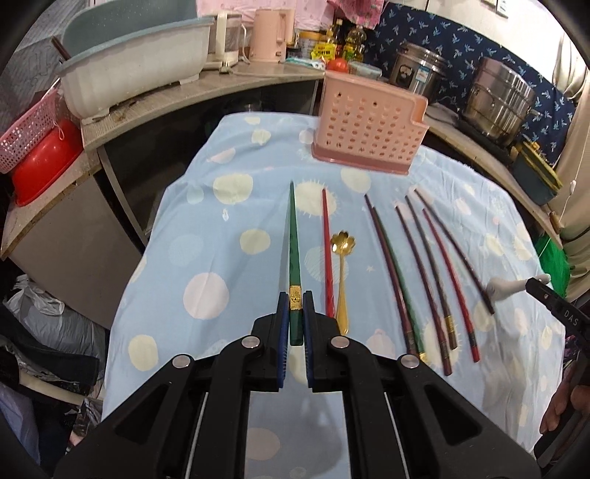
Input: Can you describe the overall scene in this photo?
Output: A black gripper holds a green chopstick with a gold band above a table covered in a polka-dot cloth. More chopsticks, a gold spoon and a pink perforated basket are on the table. Behind it are counters with steel pots, tubs and other kitchen items.
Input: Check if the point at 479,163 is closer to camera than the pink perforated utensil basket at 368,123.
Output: no
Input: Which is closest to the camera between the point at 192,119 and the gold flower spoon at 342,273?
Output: the gold flower spoon at 342,273
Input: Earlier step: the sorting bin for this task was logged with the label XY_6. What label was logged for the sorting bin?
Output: The sorting bin was logged with the label XY_6.
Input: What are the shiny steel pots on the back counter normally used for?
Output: Cooking food.
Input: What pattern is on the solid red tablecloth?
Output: The tablecloth is light blue, with polka dots.
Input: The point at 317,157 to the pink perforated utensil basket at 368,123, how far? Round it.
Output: 10 cm
